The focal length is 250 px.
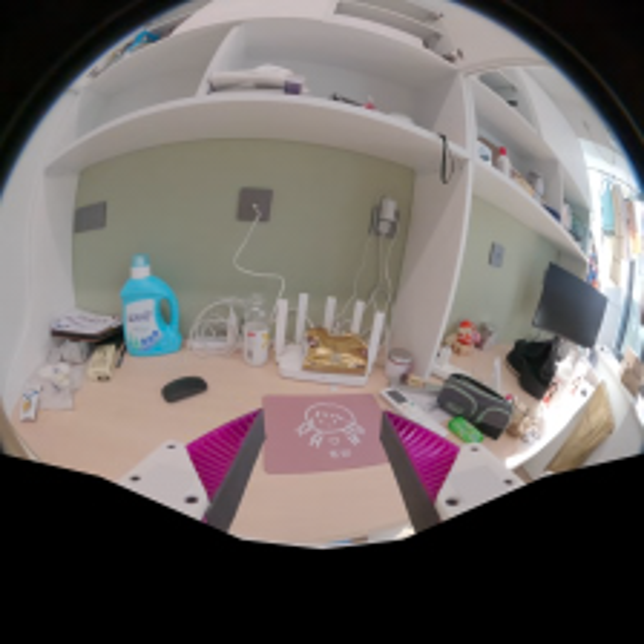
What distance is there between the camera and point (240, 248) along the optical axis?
2.134ft

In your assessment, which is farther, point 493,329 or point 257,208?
point 493,329

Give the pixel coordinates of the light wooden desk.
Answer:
[116,438]

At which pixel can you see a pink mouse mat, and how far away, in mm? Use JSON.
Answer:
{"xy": [320, 435], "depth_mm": 447}

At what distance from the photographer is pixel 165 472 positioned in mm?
71

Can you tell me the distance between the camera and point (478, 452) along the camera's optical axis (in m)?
0.087

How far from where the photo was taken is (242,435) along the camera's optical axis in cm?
12.3

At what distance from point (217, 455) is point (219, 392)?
465 mm

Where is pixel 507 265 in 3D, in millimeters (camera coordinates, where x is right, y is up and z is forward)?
(825, 247, 875)

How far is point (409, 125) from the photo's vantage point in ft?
1.214

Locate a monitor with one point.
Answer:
(573, 306)

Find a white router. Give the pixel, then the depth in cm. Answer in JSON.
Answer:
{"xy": [323, 378], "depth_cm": 60.3}

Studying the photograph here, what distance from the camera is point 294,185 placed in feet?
2.017

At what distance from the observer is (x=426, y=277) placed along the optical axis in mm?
635

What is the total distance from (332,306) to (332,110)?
0.487 metres

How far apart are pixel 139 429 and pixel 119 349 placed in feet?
1.181

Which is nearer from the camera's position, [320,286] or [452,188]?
[452,188]

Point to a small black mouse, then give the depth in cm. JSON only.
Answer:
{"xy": [185, 389], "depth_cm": 47.2}

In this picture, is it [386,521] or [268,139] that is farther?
[268,139]

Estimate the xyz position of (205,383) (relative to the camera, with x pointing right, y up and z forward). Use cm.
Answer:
(-26.3, -14.1, 51.1)

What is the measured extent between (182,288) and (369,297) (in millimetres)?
575

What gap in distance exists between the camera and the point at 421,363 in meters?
0.642

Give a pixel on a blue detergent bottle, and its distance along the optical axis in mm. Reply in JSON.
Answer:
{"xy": [153, 309], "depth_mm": 547}
